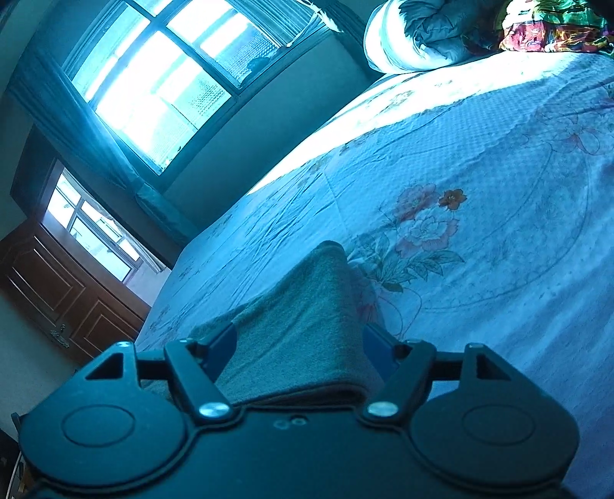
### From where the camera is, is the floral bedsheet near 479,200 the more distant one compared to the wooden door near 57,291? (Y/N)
N.

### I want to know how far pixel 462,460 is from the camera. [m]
0.04

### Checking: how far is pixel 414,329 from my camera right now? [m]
0.19

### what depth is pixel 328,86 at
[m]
1.51

